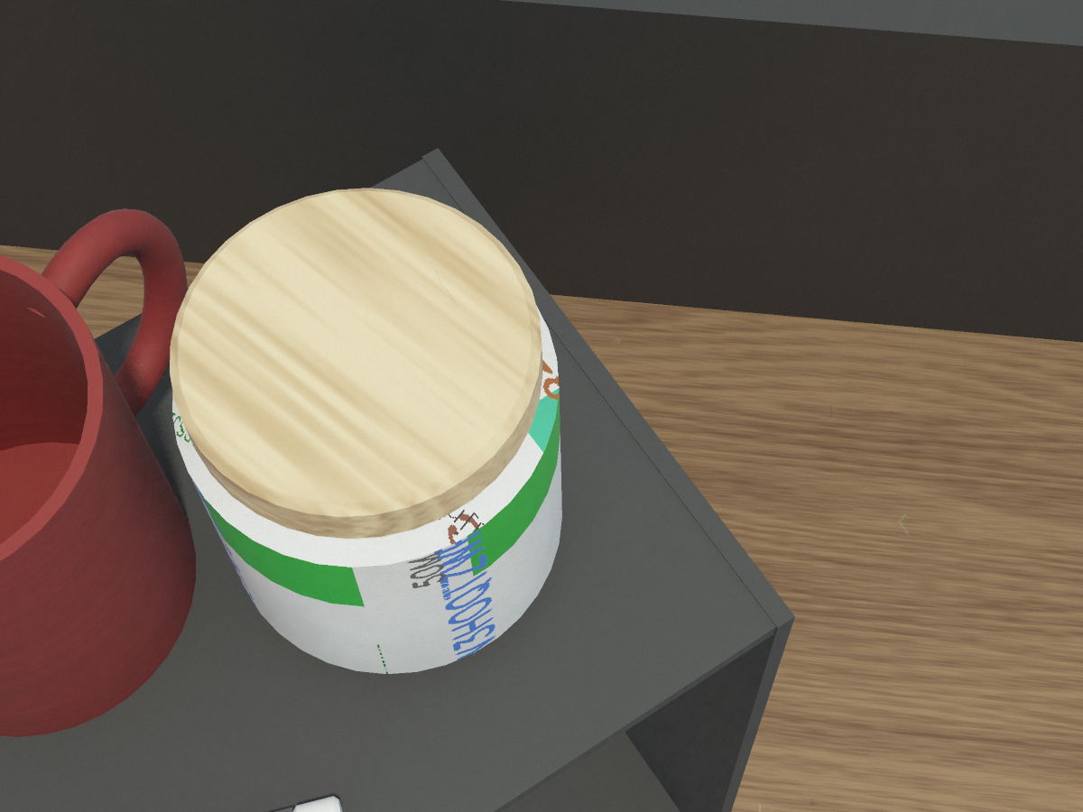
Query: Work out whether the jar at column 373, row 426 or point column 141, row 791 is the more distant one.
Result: Point column 141, row 791 is deeper.
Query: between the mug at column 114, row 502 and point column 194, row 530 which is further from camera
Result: I'd go with point column 194, row 530.
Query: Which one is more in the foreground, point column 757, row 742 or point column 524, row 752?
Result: Point column 524, row 752 is nearer the lens.
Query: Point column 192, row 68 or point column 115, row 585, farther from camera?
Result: The more distant is point column 192, row 68.
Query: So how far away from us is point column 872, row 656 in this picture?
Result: Somewhere near 67.7 centimetres.
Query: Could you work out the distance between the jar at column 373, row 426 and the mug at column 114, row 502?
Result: My estimate is 6.0 centimetres.
